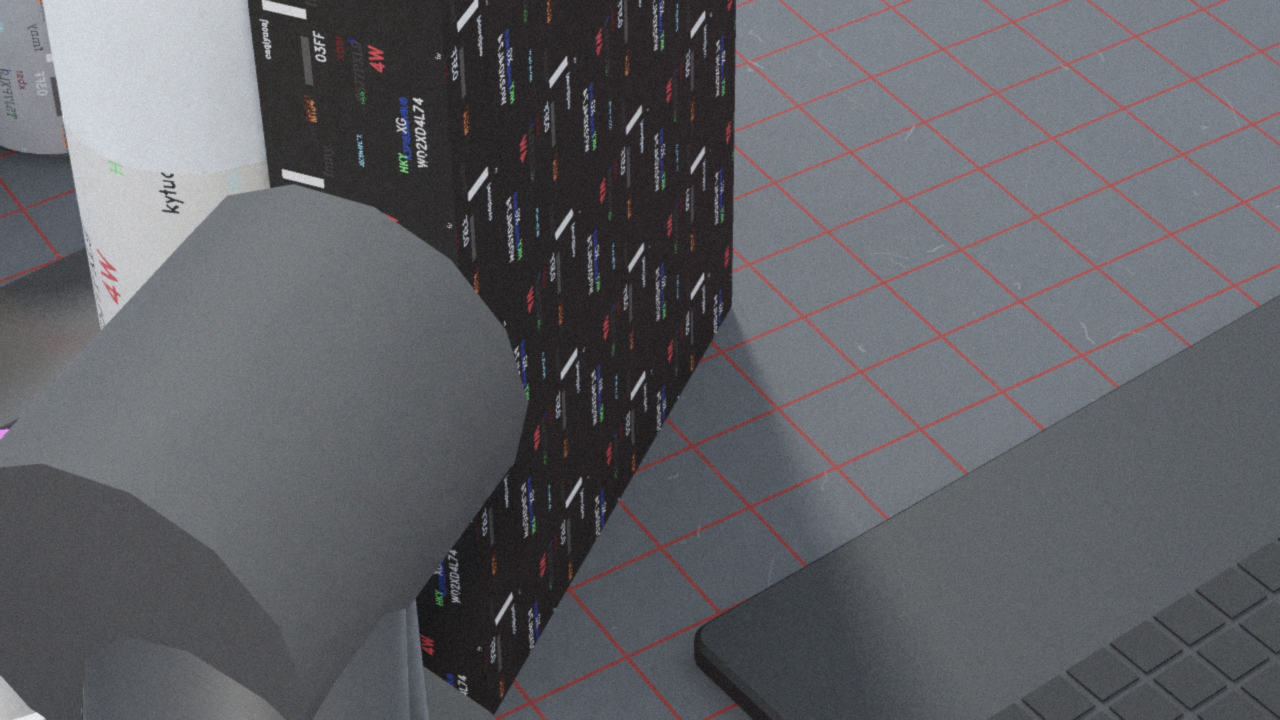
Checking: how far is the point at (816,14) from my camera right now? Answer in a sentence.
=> The camera is 1189 millimetres from the point at (816,14).
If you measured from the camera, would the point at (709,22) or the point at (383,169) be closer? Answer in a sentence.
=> It's the point at (383,169).
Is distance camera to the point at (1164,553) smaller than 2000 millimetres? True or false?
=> true
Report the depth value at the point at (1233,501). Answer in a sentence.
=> That's 954 millimetres.
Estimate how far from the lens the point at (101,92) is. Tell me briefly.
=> Roughly 848 millimetres.
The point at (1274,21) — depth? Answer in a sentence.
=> The point at (1274,21) sits about 1182 millimetres away.
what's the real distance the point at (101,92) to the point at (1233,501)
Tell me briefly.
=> ~392 millimetres
